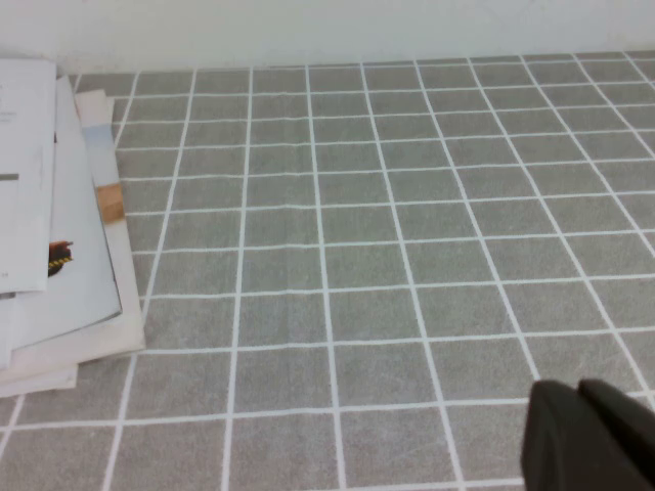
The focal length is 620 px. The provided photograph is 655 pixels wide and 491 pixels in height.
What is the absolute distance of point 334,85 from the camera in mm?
505

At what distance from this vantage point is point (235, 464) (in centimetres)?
26.1

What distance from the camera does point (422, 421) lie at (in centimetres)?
27.7

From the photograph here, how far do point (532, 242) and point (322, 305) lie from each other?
0.434ft

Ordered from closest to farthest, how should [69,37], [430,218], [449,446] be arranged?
1. [449,446]
2. [430,218]
3. [69,37]

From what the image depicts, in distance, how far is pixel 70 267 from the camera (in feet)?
1.100

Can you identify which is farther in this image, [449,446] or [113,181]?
[113,181]

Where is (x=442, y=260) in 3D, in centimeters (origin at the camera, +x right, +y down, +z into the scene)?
(6.7, 0.1, 35.3)

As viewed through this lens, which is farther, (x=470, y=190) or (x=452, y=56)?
(x=452, y=56)

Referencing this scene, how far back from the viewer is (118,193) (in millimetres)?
388

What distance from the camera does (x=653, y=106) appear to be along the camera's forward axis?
1.591 ft

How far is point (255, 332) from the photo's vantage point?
31.4 centimetres

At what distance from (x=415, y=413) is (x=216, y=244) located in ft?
0.505

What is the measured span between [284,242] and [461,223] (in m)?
0.108

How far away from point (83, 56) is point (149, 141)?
0.413 ft

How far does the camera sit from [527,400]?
0.939 feet

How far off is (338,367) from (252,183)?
0.522 ft

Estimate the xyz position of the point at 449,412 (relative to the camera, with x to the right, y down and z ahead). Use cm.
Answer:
(5.6, 6.9, 28.1)

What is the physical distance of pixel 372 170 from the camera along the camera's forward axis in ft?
1.375

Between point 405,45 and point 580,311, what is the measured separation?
299mm

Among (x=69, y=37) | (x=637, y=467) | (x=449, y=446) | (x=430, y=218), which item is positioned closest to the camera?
(x=637, y=467)

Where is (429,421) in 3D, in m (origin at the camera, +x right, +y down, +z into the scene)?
(0.046, 0.073, 0.277)
